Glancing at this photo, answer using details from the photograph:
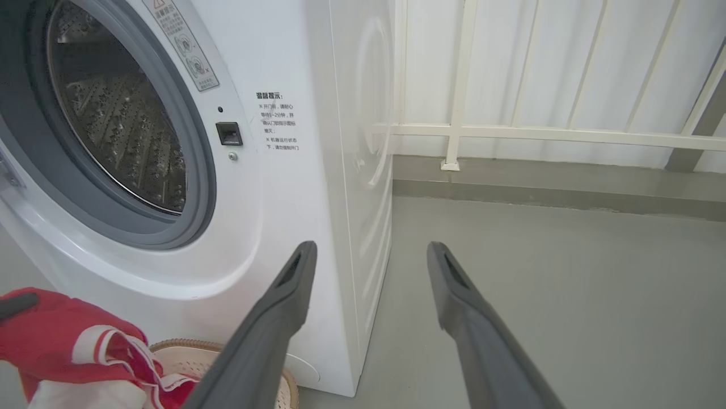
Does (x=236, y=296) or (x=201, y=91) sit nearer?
(x=201, y=91)

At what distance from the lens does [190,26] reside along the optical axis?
215 millimetres

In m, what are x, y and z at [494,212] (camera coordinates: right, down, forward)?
(0.441, 0.028, 0.910)

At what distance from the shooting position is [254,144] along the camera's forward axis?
237 millimetres

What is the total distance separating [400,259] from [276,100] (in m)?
0.598

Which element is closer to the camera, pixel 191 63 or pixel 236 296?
pixel 191 63

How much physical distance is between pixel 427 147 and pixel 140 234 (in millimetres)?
934

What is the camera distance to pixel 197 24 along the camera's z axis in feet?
0.688

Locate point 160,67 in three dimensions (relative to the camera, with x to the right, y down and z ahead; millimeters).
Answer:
(-175, -120, 240)

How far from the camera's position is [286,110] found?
8.50 inches

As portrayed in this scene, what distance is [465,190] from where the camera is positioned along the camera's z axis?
971 millimetres

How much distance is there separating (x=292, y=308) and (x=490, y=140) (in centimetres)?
116.4

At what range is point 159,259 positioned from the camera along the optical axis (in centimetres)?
39.4

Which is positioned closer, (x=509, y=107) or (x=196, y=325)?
(x=196, y=325)

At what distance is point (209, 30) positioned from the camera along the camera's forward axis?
0.198 meters

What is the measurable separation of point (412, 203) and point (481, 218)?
228 millimetres

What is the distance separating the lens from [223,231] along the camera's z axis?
33.3cm

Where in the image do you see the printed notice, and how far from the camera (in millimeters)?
[270, 96], 213 millimeters
